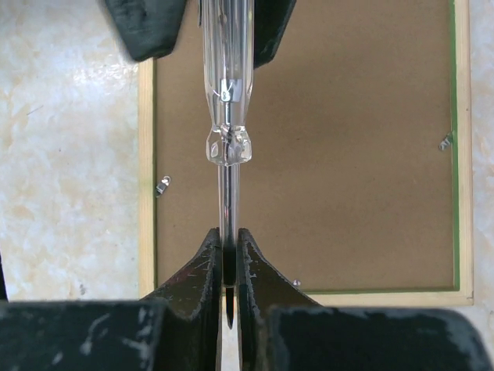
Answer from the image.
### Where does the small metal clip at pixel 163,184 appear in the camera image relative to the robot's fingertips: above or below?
above

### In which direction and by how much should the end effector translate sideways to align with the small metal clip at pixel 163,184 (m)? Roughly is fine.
left 0.07

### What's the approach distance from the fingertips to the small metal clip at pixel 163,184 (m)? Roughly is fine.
0.14

